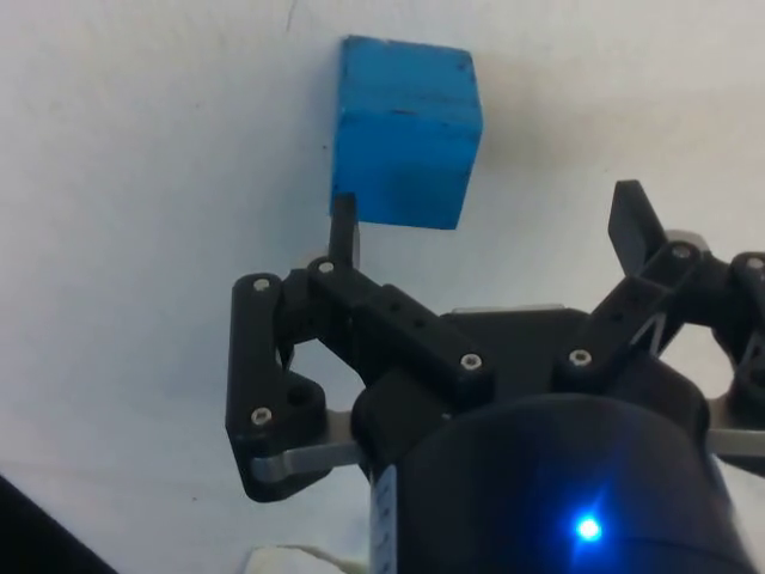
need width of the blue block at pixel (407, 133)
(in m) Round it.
~0.05 m
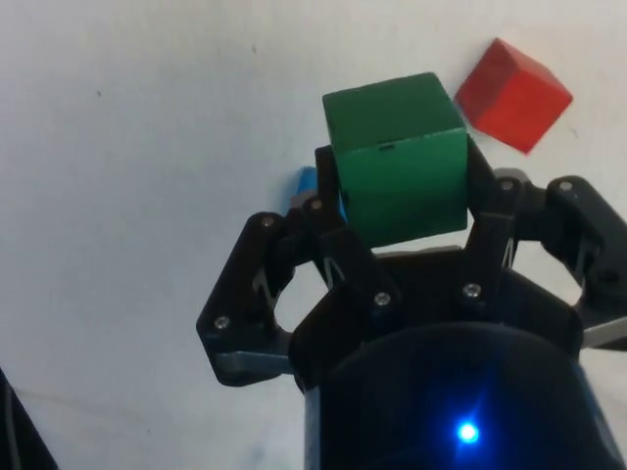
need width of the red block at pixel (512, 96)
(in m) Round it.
~0.07 m
